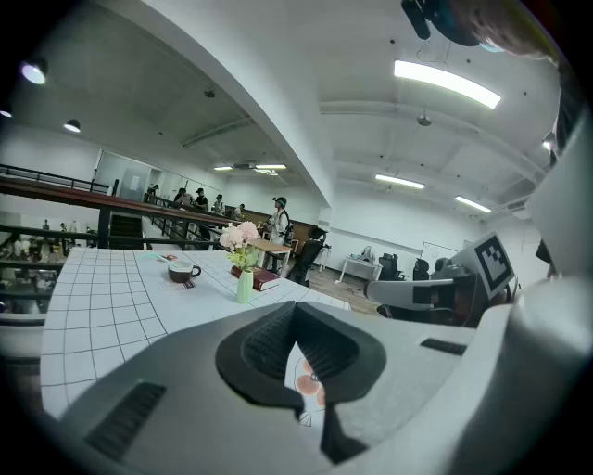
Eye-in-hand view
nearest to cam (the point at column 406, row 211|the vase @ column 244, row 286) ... the vase @ column 244, row 286
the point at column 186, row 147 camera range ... 4.00 m
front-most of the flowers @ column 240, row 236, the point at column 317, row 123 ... the flowers @ column 240, row 236
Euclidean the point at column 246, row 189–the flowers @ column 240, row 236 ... 5.97 m
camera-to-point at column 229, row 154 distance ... 4.46 m
